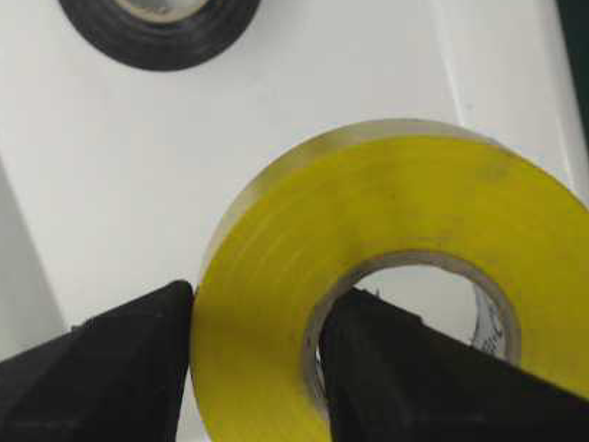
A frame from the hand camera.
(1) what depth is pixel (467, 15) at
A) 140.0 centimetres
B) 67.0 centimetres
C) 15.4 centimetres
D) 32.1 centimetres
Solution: D)
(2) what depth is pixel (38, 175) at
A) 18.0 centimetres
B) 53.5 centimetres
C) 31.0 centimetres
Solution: C)
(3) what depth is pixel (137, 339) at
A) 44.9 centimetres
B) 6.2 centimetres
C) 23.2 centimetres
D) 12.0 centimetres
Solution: D)
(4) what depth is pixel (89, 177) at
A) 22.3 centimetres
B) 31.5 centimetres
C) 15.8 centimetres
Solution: B)
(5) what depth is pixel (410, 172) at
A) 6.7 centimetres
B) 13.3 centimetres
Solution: B)
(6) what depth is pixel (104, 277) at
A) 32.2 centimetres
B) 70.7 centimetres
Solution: A)
